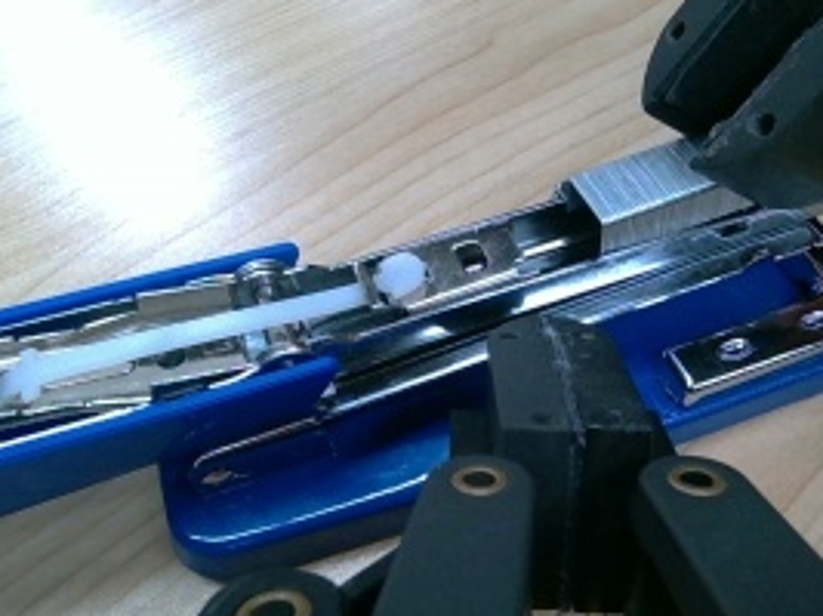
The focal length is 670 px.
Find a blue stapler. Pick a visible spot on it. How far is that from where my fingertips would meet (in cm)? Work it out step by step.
Where the fingertips would meet: at (538, 404), depth ≈ 11.2 cm
Blue stapler: at (263, 374), depth ≈ 9.2 cm
Forward = object depth - fingertip depth = 9.2 - 11.2 = -2.0 cm
Right of the fingertips ≈ -4.0 cm
Down from the fingertips ≈ -0.5 cm
Distance = √(forward² + right² + down²) = √((-2.0)² + (-4.0)² + (-0.5)²) = 4.5 cm
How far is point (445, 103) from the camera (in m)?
0.179
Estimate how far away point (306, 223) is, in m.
0.150
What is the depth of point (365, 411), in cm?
10.3
